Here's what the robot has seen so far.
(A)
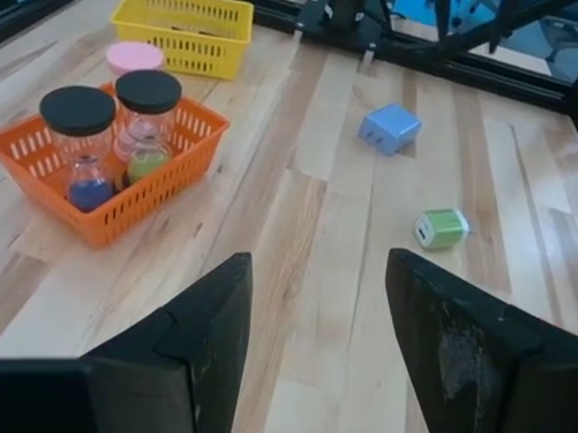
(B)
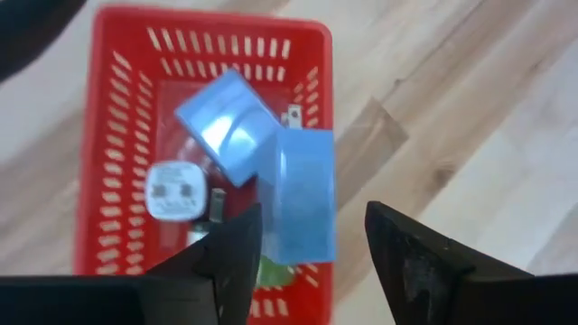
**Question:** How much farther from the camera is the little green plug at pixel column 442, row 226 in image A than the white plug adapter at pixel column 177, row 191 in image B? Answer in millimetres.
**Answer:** 226 mm

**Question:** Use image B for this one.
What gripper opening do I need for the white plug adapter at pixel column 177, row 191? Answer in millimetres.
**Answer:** 31 mm

